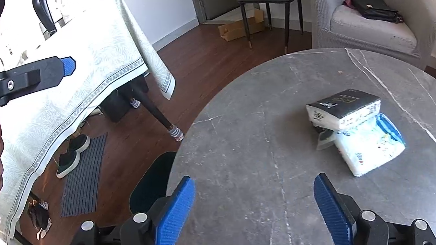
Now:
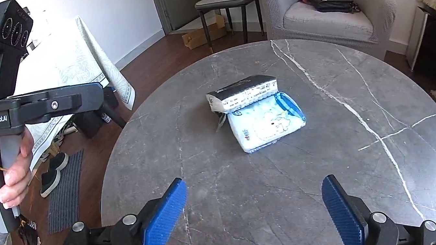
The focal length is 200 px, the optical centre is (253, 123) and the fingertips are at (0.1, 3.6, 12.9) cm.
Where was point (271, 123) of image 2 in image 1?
[377, 146]
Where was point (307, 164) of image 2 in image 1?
[405, 189]
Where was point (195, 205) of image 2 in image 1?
[304, 234]
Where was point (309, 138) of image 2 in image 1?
[404, 163]
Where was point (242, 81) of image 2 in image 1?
[345, 96]
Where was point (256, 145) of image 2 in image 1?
[368, 170]
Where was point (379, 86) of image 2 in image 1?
out of view
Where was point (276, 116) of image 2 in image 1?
[380, 139]
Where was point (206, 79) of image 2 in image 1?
[289, 84]
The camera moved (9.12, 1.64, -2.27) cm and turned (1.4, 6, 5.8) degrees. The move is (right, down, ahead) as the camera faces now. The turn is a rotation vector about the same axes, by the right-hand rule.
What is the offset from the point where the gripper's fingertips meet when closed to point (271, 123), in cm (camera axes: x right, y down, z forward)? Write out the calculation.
Match in image 1: (377, 146)
Lens distortion: too large to triangulate
Estimated depth ≈ 20.7 cm
Right of the camera = (x − centre x) × depth / focal length = (271 − 253) × 20.7 / 200 = 1.9 cm
Down from the camera = (y − centre y) × depth / focal length = (123 − 123) × 20.7 / 200 = 0.0 cm
From the fingertips = (right, down, depth) − fingertips = (1.9, 0.0, 20.7) − (0.1, 3.6, 12.9) = (1.8, -3.6, 7.8) cm
Would closing now pinch that exact spot? no
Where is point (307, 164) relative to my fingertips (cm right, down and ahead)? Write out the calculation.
Match in image 1: (405, 189)
Lens distortion: too large to triangulate
Estimated depth ≈ 18.6 cm
Right of the camera ≈ 5.3 cm
Down from the camera ≈ 4.0 cm
From the fingertips = (right, down, depth) − fingertips = (5.3, 4.0, 18.6) − (0.1, 3.6, 12.9) = (5.2, 0.4, 5.7) cm
Would closing now pinch that exact spot? no
